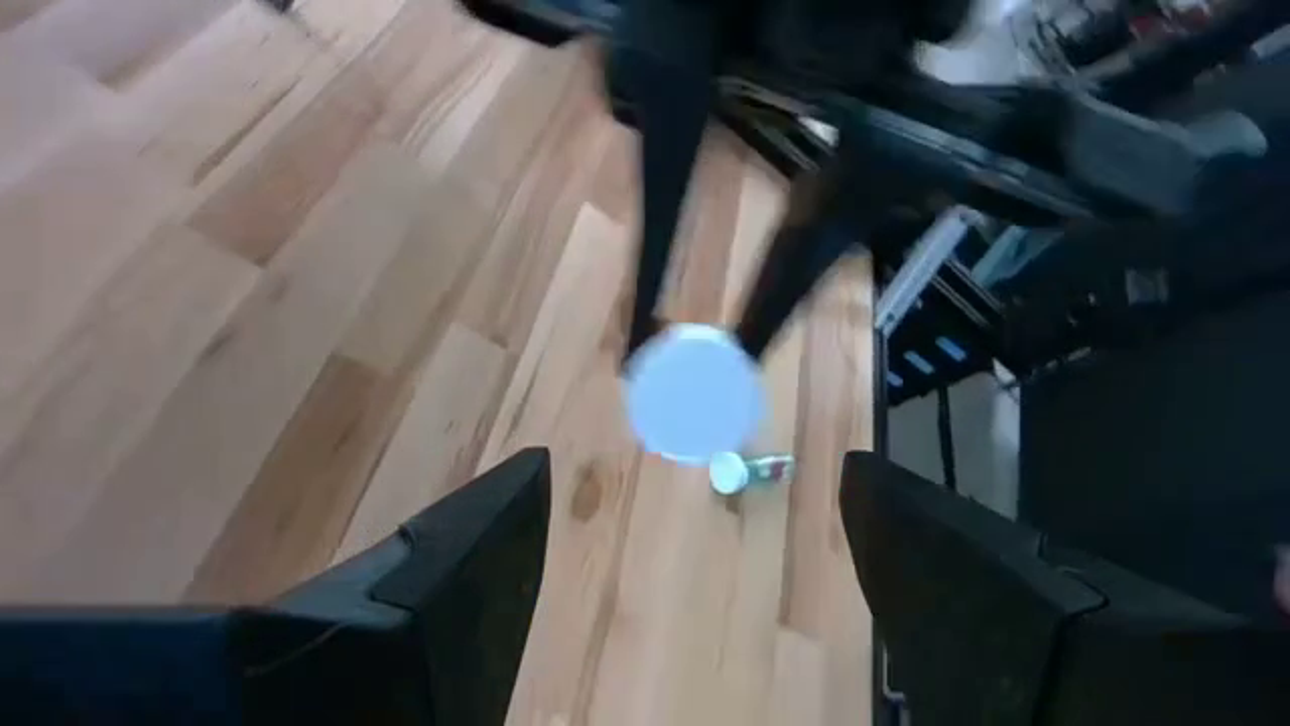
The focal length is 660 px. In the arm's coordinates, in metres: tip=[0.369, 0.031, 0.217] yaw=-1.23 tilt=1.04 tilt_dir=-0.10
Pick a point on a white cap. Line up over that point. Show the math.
White cap: pixel (692, 394)
Spot straight below the gripper: (350, 648)
Gap right in the picture ≈ 0.007 m
Gap up in the picture ≈ 0.025 m
Picture right, in the arm's axes = (cos(yaw), sin(yaw)) = (cos(-1.23), sin(-1.23)) = (0.334, -0.942)
Picture up, in the arm's axes = (-sin(yaw), cos(yaw)) = (0.942, 0.334)
Move = gap right × picture right + gap up × picture up = 0.007 × (0.334, -0.942) + 0.025 × (0.942, 0.334) = (0.026, 0.002) m
Target = tip + move = (0.369, 0.031) + (0.026, 0.002) = (0.395, 0.033) m
Distance to move = √(0.026² + 0.002²) = 0.026 m
Lined up to begin with (within 0.02 m)? 0.026 ≥ 0.02, so no
